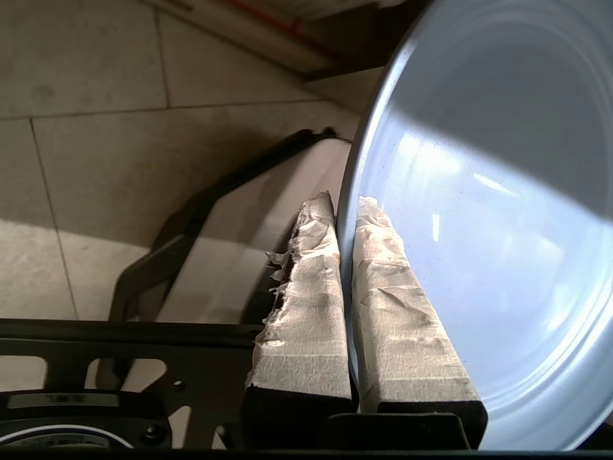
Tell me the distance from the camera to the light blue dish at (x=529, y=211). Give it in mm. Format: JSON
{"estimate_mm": 178}

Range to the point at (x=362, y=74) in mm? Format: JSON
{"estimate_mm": 522}

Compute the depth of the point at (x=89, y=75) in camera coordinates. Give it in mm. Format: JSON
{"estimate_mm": 573}

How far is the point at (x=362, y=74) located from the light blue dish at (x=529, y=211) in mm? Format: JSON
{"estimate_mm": 393}

